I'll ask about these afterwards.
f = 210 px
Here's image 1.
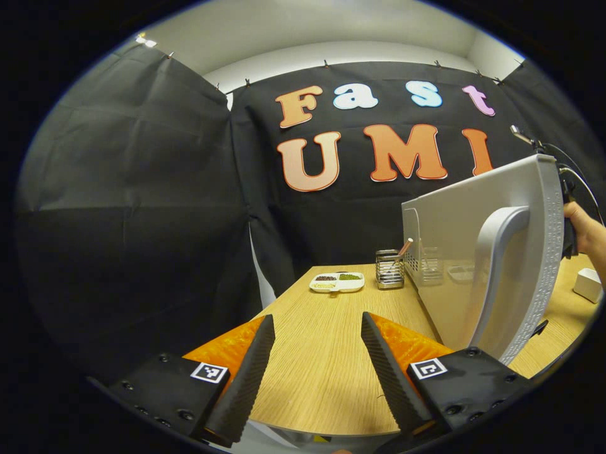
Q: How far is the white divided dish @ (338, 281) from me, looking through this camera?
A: 62.7 cm
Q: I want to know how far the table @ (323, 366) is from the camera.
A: 22.6 cm
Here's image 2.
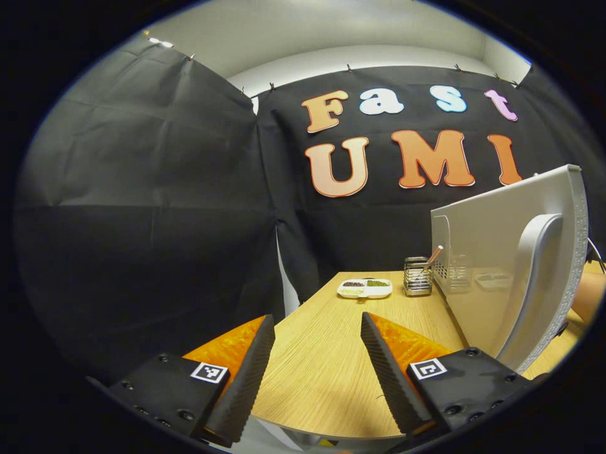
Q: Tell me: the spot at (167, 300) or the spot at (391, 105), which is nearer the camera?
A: the spot at (167, 300)
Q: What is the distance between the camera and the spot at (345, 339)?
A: 31.7 cm
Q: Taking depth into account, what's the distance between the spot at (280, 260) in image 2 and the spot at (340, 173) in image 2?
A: 64.6 cm
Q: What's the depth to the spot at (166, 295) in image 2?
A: 53.1 cm
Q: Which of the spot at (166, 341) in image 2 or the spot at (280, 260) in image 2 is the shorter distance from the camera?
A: the spot at (166, 341) in image 2
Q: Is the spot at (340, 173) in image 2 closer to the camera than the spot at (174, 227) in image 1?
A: no
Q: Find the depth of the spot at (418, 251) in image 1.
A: 43.4 cm
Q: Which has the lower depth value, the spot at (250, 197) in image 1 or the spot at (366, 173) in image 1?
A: the spot at (366, 173) in image 1
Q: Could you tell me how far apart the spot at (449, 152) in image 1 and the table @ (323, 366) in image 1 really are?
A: 110.7 cm
